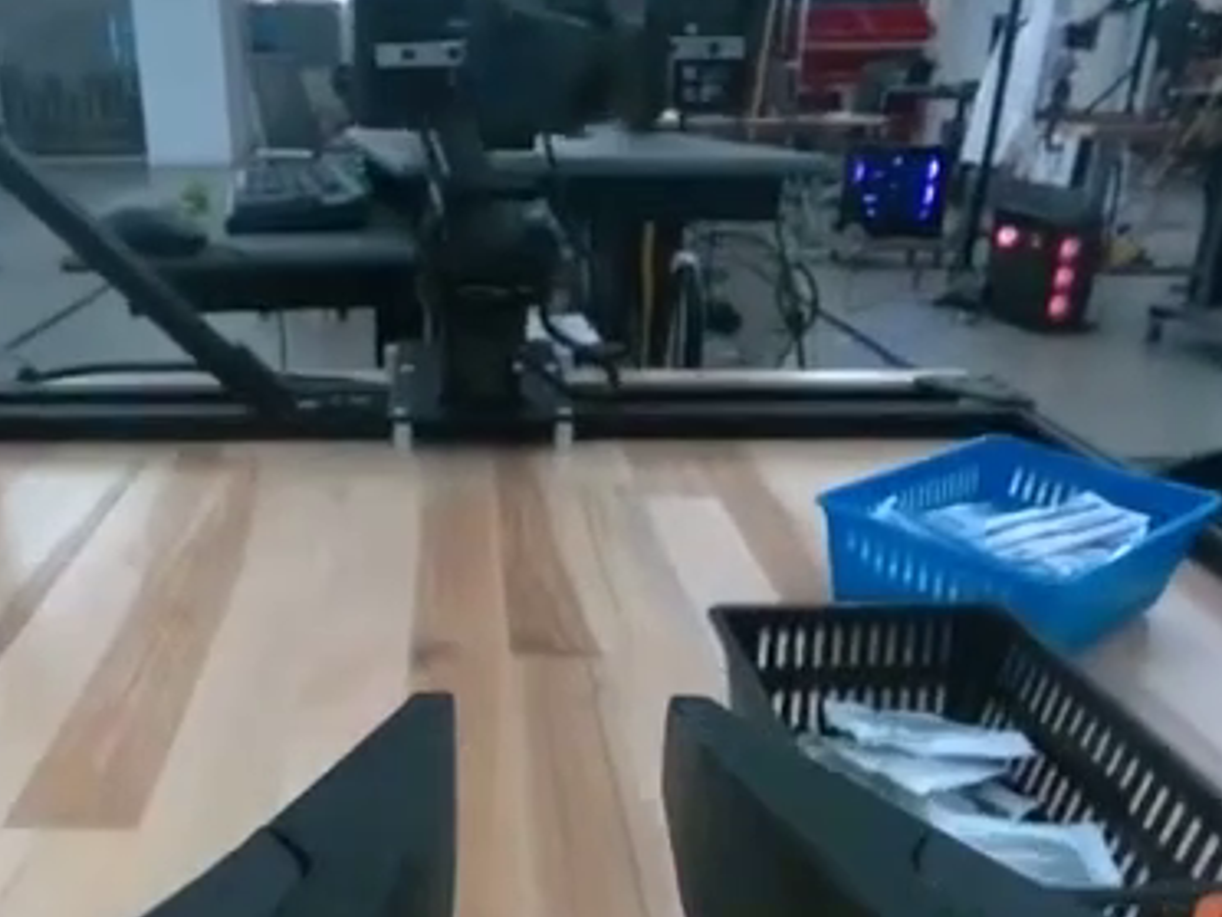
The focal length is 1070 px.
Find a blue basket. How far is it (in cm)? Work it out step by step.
Location: (895, 563)
Edges: (827, 496), (1170, 572)
Span in the image = √((1170 - 827)² + (572 - 496)²) = 351 px
Real span ≈ 14.6 cm
Depth = focal length × real span / span in the image = 1070 × 14.6 / 351 = 44.5 cm
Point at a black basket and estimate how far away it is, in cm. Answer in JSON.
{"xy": [954, 662], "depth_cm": 39.1}
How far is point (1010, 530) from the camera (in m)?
0.477
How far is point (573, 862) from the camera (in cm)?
33.6
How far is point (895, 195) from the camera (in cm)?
378.4
